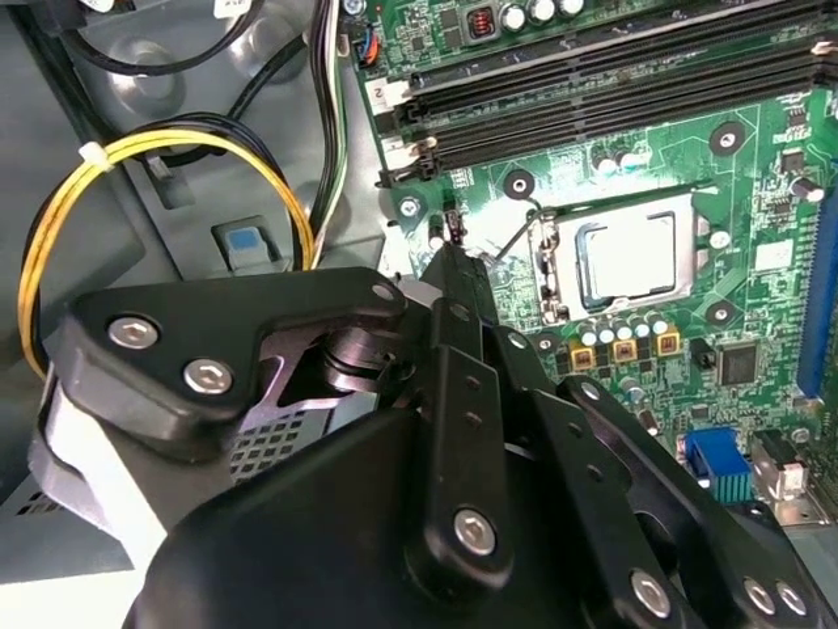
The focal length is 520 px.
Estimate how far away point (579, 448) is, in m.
0.092
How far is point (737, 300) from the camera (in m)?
0.218
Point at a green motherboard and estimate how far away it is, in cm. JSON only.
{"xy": [652, 163], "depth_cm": 19.2}
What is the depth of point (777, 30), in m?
0.165
